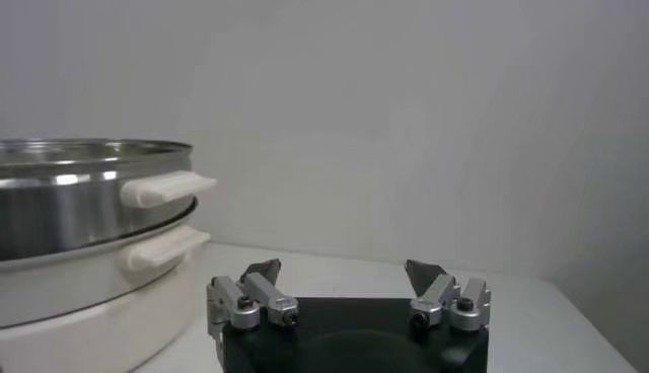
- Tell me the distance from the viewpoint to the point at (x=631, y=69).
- 0.488 metres
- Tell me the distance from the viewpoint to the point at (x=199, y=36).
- 0.614 metres
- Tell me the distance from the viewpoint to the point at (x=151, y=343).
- 0.349 metres
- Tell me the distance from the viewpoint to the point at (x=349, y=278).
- 0.560 metres
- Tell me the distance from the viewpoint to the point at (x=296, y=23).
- 0.573 metres
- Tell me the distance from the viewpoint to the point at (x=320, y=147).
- 0.607 metres
